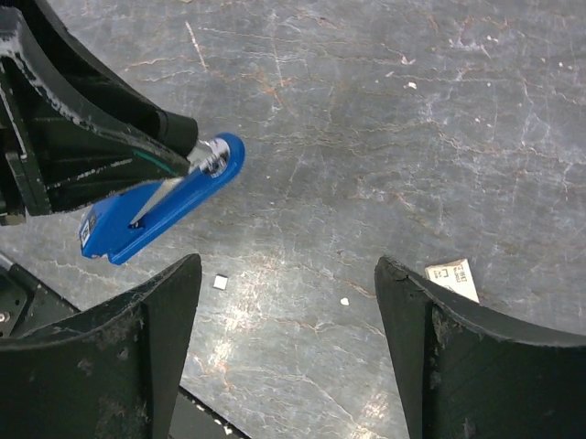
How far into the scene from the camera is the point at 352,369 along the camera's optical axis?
12.09 inches

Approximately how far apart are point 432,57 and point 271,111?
6.15 inches

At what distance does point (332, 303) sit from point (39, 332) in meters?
0.264

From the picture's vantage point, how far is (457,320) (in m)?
0.080

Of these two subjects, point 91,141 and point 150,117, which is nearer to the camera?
point 91,141

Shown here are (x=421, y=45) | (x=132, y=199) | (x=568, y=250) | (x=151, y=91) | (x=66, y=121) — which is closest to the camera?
(x=66, y=121)

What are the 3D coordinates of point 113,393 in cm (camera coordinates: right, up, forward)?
(-3.8, -3.7, 7.6)

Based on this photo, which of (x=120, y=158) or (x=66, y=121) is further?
(x=120, y=158)

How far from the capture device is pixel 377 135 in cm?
32.6

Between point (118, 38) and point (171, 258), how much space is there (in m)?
0.269

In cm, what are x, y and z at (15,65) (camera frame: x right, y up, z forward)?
(-9.4, 5.3, 12.1)

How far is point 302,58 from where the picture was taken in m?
0.354

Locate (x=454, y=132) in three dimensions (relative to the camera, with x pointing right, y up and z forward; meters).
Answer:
(0.142, 0.077, 0.309)

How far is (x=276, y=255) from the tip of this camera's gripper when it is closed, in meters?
0.188

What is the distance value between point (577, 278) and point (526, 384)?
0.939 feet

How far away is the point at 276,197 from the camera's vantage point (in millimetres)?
343

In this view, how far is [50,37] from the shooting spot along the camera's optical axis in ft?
0.520

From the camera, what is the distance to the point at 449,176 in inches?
12.05

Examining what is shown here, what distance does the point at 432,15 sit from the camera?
0.326 m

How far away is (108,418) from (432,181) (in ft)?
0.965

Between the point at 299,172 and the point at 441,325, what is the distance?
26.7 cm

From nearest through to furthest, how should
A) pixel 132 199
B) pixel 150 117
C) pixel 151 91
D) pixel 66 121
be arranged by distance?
pixel 66 121, pixel 150 117, pixel 132 199, pixel 151 91

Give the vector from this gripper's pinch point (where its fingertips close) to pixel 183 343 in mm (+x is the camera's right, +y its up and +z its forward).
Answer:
(-35, -25, -25)

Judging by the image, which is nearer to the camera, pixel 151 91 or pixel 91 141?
pixel 91 141

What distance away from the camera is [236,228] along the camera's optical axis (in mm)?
350

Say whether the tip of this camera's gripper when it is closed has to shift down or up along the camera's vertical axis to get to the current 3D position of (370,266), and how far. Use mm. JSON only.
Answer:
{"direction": "down", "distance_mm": 23}

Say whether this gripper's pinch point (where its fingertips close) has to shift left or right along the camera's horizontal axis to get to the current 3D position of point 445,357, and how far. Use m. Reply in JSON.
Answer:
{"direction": "right", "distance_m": 0.038}
